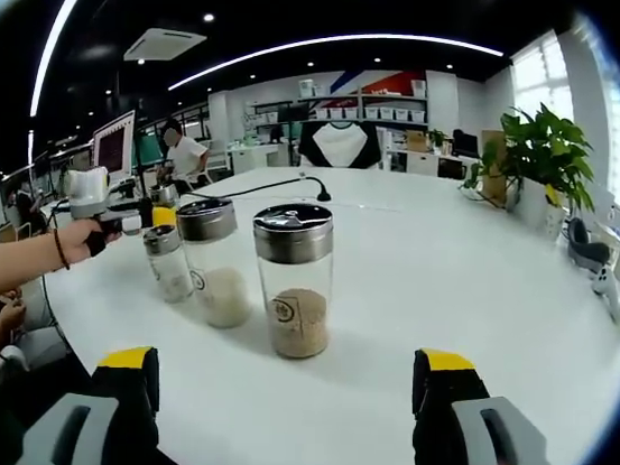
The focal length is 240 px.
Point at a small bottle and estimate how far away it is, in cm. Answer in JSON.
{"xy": [292, 232], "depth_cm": 14.0}
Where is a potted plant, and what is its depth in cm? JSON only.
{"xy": [436, 135], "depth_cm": 235.1}
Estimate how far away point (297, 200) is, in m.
0.620
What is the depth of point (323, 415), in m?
0.138
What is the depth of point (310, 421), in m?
0.134
